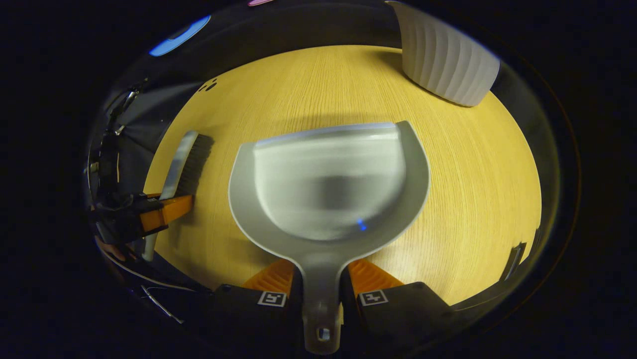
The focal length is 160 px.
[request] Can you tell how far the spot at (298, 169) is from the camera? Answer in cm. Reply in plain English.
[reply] The distance between the lens and the spot at (298, 169) is 17.8cm.
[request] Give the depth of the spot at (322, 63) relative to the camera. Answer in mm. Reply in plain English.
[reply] The z-distance from the camera to the spot at (322, 63) is 259mm.
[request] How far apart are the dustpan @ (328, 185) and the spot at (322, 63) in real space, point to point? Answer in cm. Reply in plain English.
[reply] Straight-line distance, the dustpan @ (328, 185) to the spot at (322, 63): 32.0cm.
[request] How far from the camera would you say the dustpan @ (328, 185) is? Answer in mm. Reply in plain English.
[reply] The dustpan @ (328, 185) has a depth from the camera of 167mm.
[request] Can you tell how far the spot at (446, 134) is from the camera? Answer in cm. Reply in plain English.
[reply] The camera is separated from the spot at (446, 134) by 16.1cm.
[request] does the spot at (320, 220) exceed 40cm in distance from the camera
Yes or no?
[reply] No
